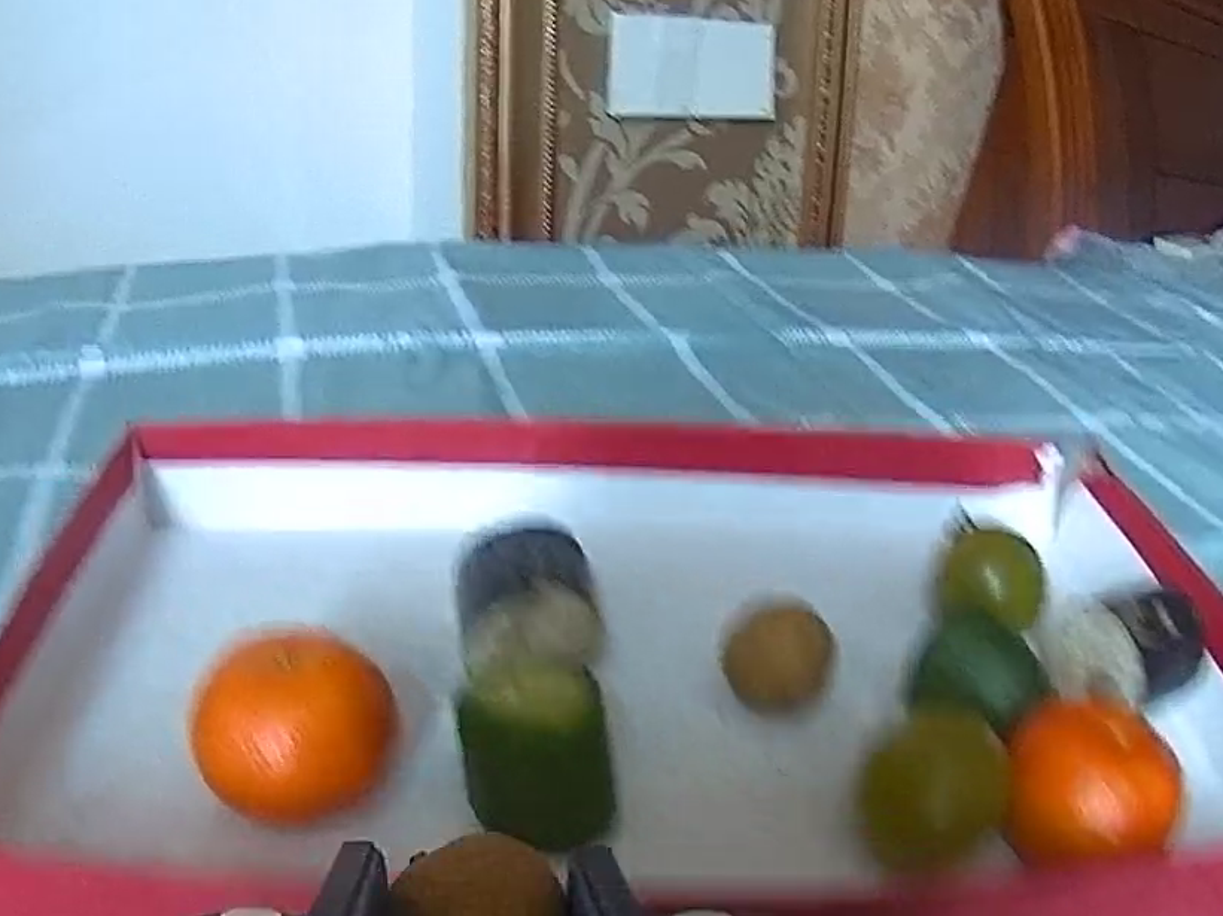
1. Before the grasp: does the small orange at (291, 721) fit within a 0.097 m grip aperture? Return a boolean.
True
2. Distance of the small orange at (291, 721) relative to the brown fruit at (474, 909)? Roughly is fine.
0.09 m
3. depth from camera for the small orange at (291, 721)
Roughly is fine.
0.22 m
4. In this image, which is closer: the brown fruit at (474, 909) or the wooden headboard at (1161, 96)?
The brown fruit
